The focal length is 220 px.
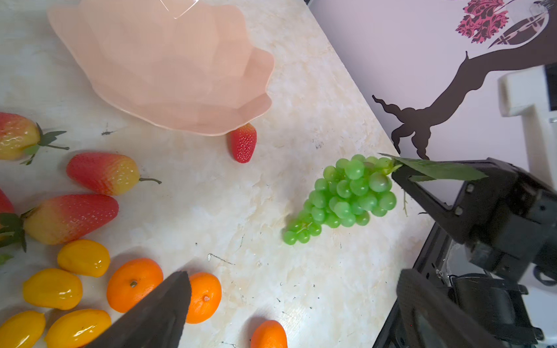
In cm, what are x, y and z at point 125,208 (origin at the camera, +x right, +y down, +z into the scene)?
(-16.2, 3.3, 24.7)

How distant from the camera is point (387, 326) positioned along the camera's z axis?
1.185 ft

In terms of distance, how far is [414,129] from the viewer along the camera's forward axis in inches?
23.85

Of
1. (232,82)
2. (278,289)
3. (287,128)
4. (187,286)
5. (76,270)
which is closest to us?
(187,286)

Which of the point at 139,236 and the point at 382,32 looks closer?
the point at 139,236

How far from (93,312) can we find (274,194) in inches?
8.68

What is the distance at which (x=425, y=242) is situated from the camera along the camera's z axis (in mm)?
498

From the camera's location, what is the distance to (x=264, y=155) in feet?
1.185

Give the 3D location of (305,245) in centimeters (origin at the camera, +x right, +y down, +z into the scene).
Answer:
(4.1, 9.9, 34.1)

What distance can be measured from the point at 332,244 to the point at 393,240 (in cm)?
16.7

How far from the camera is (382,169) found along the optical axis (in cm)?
20.9

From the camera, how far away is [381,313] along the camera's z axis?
1.205 ft

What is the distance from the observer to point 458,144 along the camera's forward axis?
543 millimetres

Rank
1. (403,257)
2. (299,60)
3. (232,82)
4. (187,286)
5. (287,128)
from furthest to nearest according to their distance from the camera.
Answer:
1. (299,60)
2. (403,257)
3. (287,128)
4. (232,82)
5. (187,286)

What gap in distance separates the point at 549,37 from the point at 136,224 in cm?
73.5

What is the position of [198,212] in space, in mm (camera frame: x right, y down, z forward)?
(-97, 43, 282)

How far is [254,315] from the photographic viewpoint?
274 mm

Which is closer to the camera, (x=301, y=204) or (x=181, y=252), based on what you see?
(x=181, y=252)

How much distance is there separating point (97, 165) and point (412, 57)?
26.80 inches

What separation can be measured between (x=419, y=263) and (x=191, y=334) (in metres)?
0.442

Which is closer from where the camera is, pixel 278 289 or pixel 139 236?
pixel 139 236

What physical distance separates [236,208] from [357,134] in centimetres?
35.2

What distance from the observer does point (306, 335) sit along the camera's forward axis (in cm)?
29.6
